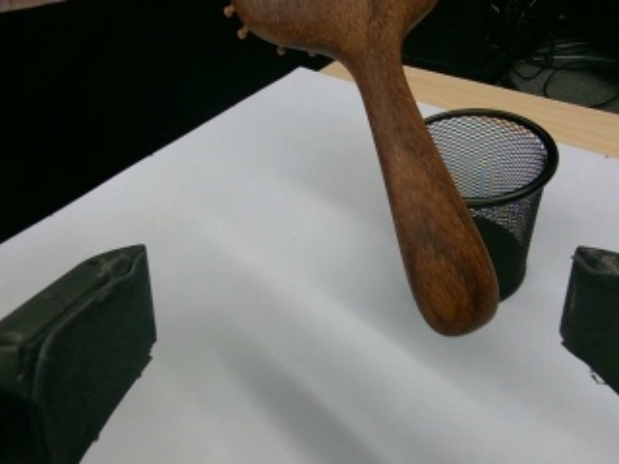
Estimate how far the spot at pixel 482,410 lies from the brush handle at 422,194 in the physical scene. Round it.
roughly 16 cm
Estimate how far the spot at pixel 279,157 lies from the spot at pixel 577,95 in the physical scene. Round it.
roughly 148 cm
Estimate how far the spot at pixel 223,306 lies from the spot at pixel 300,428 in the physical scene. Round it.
roughly 11 cm
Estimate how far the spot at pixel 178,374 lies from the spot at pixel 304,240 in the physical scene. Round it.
roughly 14 cm
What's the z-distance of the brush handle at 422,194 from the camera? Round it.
The camera is 14 cm from the brush handle at 422,194.
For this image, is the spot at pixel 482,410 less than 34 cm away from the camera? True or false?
true
